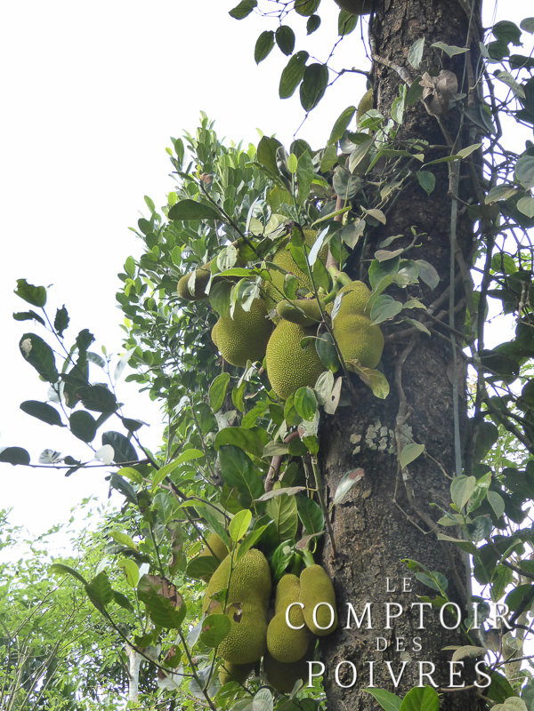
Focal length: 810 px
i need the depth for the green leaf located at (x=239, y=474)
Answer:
Roughly 8.6ft.
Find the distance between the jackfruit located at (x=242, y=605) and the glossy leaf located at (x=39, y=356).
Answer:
Roughly 3.1ft.
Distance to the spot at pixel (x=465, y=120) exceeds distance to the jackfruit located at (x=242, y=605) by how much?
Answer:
Roughly 1.5ft.
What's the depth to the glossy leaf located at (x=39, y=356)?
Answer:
Roughly 7.6ft.
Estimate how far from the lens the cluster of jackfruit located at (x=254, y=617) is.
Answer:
Roughly 7.9ft.
